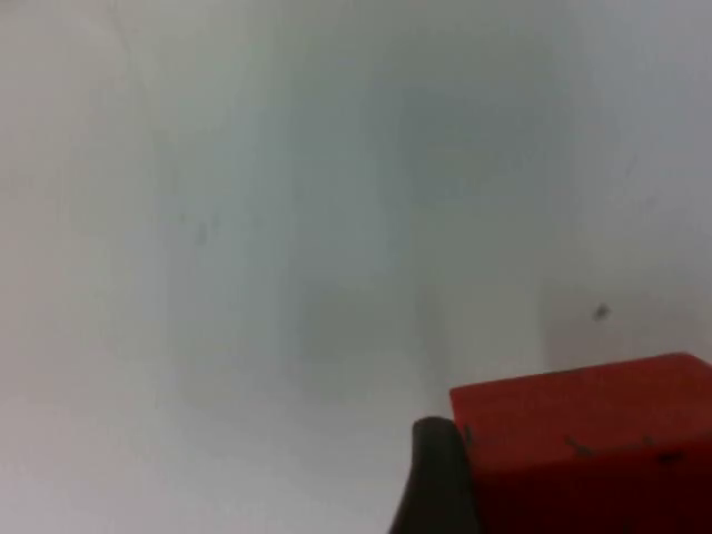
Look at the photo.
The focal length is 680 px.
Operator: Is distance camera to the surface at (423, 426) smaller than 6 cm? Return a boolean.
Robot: False
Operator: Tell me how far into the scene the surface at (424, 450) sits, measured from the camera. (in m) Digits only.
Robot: 0.099
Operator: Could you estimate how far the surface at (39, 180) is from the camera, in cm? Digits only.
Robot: 20.6
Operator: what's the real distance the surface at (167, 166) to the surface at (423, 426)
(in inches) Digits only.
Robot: 5.1
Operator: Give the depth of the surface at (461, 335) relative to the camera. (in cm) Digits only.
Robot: 19.6
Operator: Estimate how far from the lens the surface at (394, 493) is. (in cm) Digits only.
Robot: 19.6
